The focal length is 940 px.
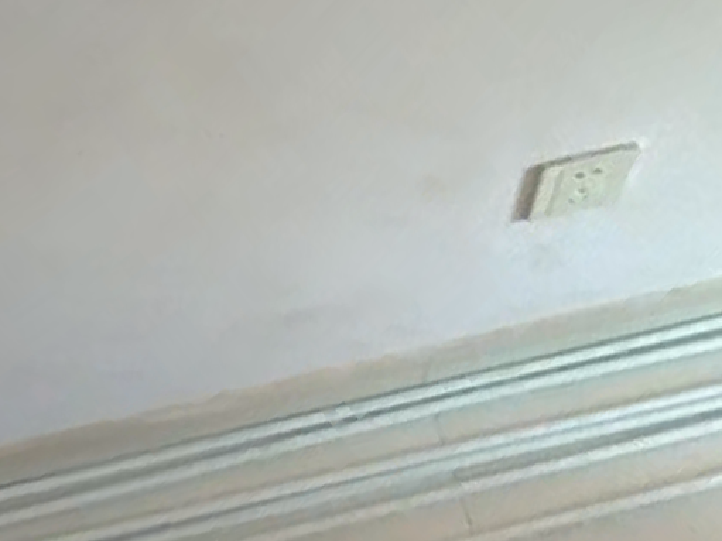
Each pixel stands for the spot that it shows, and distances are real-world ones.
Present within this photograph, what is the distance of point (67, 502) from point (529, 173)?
60.4cm

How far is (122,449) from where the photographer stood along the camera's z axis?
3.312 ft

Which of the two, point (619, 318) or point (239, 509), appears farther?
point (619, 318)

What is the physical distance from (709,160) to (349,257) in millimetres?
350

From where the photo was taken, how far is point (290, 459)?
1.024 meters

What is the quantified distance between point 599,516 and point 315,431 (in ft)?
1.069

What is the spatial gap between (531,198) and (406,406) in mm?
347

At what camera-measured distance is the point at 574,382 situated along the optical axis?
1.105 meters

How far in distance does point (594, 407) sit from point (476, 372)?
14.0cm

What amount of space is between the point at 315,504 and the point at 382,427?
0.115m

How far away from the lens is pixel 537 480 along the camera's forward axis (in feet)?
3.456

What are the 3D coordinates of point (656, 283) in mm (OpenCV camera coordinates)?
(322, 14, 1032)

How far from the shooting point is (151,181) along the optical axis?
27.55 inches

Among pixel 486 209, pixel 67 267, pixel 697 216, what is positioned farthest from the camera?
pixel 697 216

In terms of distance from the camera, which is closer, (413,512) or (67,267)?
(67,267)

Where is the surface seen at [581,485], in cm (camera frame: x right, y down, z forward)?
(24.5, 23.9, 105.5)

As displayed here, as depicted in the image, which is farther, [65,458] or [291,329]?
[65,458]

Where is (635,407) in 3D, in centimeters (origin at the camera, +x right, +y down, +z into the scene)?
(31.7, 15.9, 109.8)

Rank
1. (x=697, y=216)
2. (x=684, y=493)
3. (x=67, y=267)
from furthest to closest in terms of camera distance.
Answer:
(x=684, y=493) → (x=697, y=216) → (x=67, y=267)

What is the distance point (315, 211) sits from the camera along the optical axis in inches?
30.62

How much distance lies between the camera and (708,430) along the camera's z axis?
1089 mm

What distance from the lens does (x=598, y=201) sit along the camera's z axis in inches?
33.58

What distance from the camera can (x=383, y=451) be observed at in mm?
1045
